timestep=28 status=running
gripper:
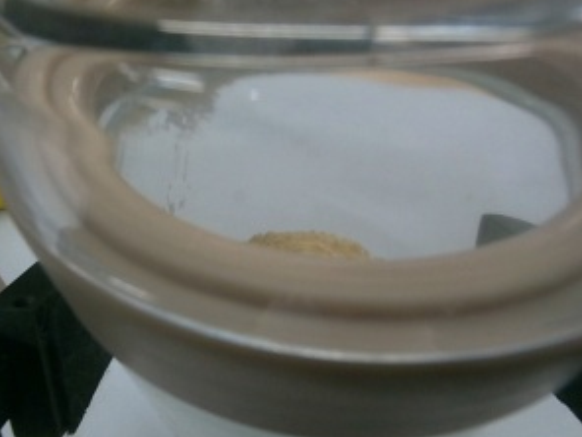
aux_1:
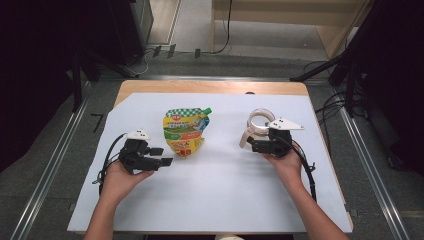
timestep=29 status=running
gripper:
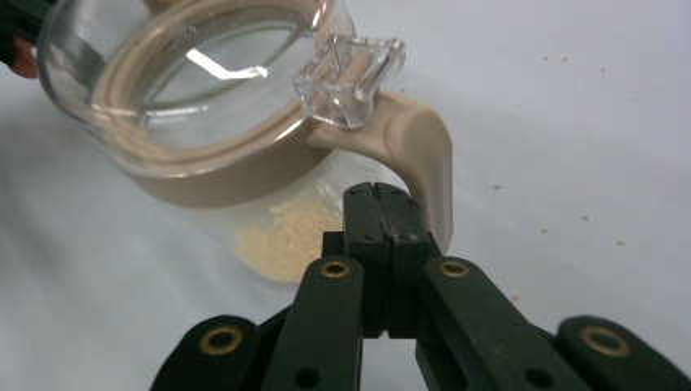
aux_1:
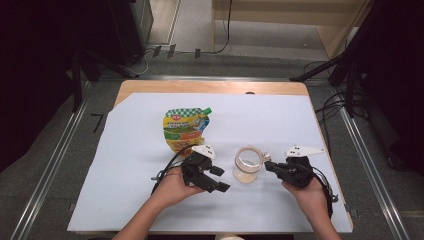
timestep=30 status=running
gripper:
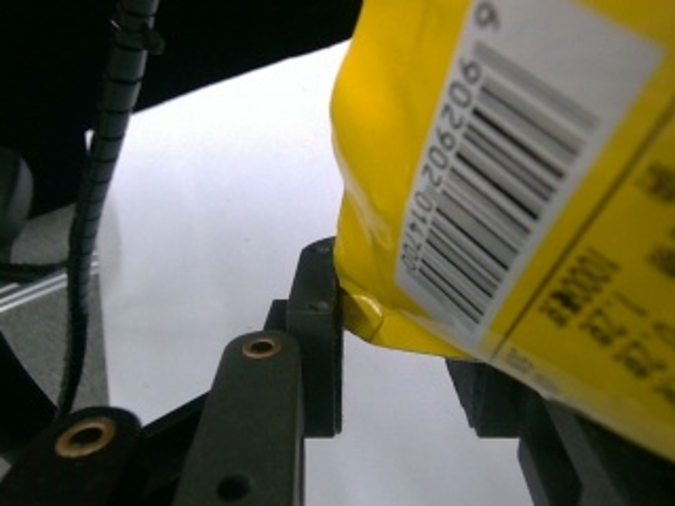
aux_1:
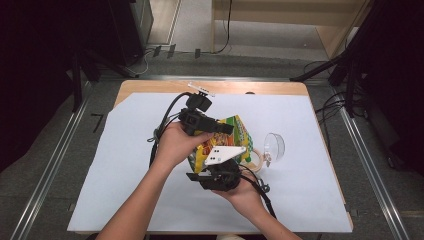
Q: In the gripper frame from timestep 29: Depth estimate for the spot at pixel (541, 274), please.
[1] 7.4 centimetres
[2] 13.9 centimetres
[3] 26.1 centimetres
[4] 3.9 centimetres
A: [2] 13.9 centimetres
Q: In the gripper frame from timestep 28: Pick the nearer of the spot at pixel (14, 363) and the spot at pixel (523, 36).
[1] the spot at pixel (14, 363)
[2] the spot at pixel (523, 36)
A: [1] the spot at pixel (14, 363)
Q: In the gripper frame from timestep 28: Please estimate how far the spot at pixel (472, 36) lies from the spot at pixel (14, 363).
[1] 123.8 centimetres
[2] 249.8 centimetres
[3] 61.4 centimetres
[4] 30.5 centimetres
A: [4] 30.5 centimetres
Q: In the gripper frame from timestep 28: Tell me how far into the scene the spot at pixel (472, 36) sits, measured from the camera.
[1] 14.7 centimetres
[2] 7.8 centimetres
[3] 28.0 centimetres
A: [3] 28.0 centimetres
